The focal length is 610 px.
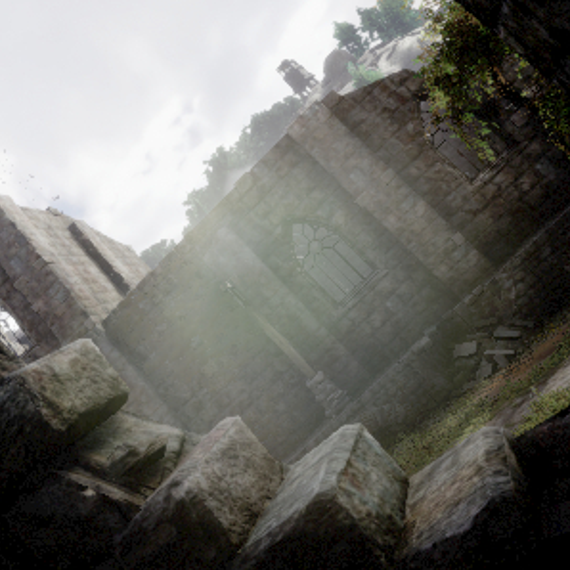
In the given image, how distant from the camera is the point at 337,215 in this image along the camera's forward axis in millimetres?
18761

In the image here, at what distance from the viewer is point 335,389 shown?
17242 mm

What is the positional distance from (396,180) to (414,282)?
3008 mm

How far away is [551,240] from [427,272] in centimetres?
350

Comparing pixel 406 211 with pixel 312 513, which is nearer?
pixel 312 513

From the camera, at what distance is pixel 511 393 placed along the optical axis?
13.1m

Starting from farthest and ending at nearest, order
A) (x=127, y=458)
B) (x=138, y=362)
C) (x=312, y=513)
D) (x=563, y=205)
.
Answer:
(x=138, y=362) → (x=563, y=205) → (x=127, y=458) → (x=312, y=513)

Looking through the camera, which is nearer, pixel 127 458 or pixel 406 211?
pixel 127 458

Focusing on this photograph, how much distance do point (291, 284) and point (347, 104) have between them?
5756mm

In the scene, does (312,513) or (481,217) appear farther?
(481,217)

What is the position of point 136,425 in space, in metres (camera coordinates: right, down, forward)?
(-0.91, 0.85, 3.73)

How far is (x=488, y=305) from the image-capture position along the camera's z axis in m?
17.1

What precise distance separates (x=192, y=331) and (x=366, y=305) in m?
5.41

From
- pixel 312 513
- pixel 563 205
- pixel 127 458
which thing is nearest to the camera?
pixel 312 513

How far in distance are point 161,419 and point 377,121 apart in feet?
37.1

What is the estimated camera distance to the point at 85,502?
3.12 m

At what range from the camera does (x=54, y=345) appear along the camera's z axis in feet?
65.2

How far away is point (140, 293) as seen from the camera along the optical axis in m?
19.5

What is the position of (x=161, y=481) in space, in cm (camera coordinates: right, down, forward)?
(-66, 103, 328)

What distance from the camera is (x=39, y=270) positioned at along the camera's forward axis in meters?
19.5

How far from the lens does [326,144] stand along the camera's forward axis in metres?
18.4

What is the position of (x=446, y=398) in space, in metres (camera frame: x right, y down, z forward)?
(4.04, 2.84, 16.63)

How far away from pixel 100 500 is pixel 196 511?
541 millimetres
